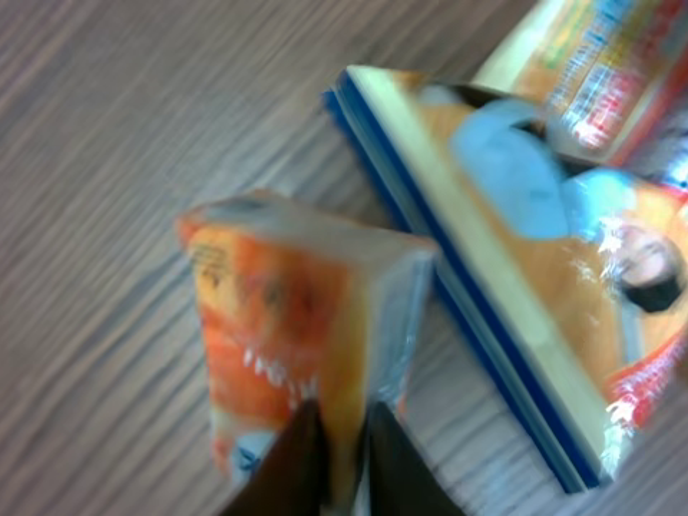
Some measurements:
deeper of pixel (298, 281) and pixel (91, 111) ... pixel (91, 111)
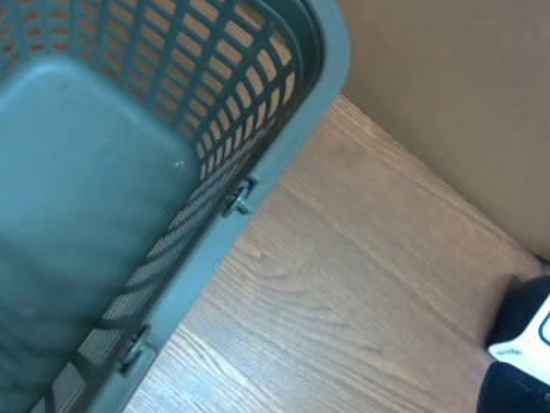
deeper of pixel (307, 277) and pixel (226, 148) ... pixel (307, 277)
